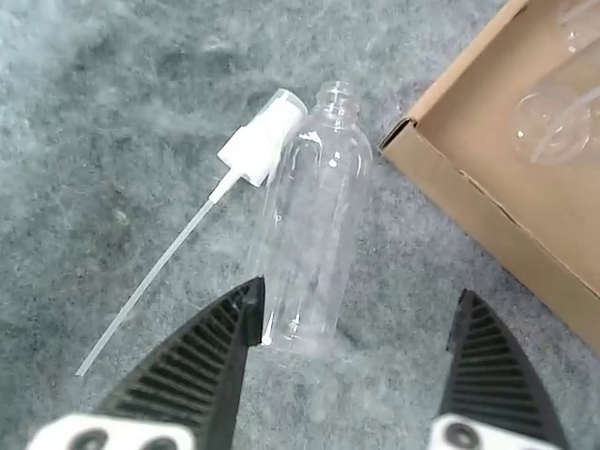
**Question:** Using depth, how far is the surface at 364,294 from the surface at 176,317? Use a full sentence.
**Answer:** From the surface at 364,294 to the surface at 176,317 it is 8.8 centimeters.

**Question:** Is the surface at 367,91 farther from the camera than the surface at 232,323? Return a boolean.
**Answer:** true

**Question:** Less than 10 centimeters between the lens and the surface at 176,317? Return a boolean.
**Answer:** false

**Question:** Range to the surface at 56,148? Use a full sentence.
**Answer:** The camera is separated from the surface at 56,148 by 20.0 centimeters.

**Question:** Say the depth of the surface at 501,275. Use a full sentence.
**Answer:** The surface at 501,275 is at a depth of 20.0 centimeters.

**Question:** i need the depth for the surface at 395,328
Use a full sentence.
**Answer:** The surface at 395,328 lies at roughly 19.8 centimeters from the camera.

